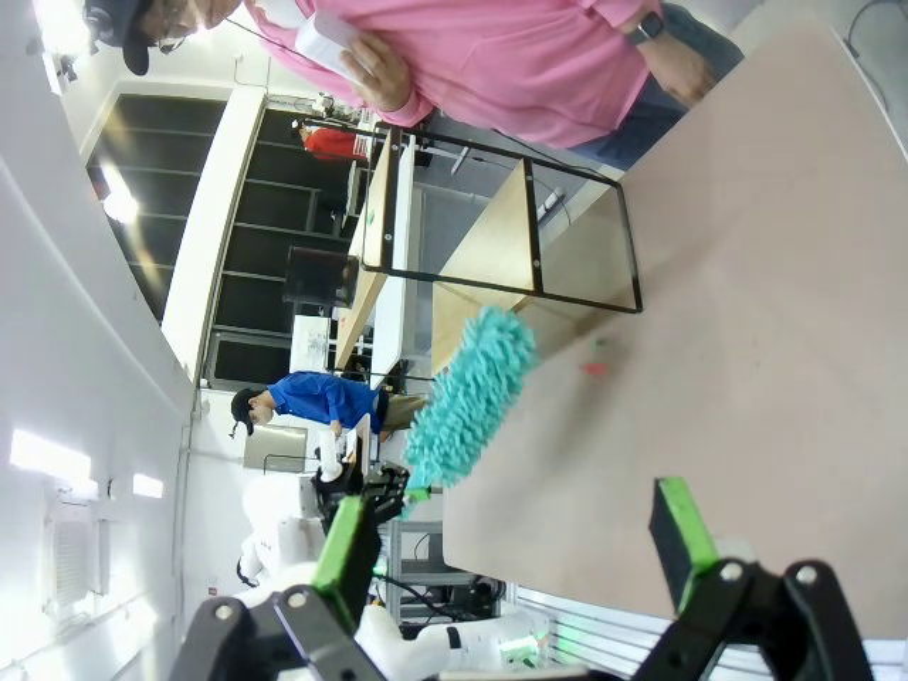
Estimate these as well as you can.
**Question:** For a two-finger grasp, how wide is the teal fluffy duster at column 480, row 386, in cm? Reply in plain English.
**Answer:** The teal fluffy duster at column 480, row 386 has a width of 9.1 cm.

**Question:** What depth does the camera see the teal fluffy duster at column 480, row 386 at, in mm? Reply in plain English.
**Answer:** Along the camera's viewing axis, the teal fluffy duster at column 480, row 386 is 596 mm out.

